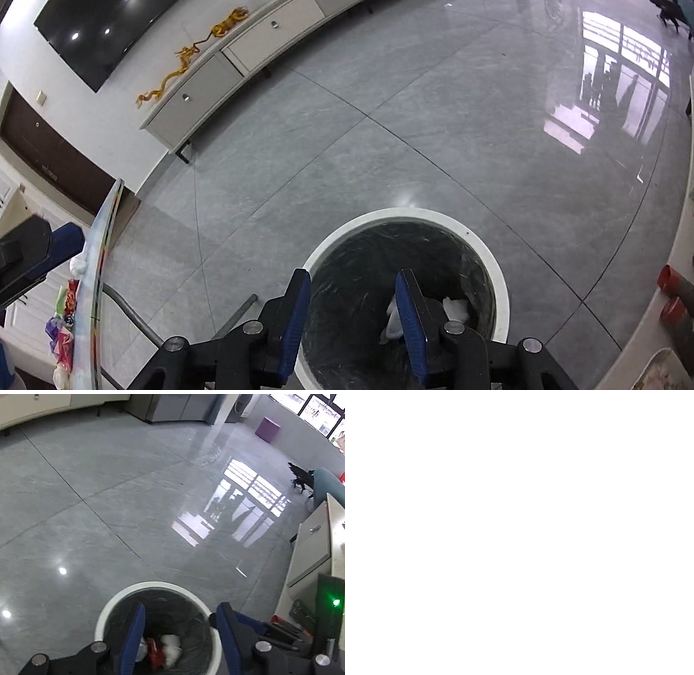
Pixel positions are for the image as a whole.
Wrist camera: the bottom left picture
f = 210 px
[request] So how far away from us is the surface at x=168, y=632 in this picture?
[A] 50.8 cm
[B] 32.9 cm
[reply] A
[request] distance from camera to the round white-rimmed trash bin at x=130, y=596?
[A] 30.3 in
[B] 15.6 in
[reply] B
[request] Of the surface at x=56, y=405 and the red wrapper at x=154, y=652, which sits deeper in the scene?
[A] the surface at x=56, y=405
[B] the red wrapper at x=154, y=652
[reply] A
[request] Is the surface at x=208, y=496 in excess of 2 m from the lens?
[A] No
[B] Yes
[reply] A
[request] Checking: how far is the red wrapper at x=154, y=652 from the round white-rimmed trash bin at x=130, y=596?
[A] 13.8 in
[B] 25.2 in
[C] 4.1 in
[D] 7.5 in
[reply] D
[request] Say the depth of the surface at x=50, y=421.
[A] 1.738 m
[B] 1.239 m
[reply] B
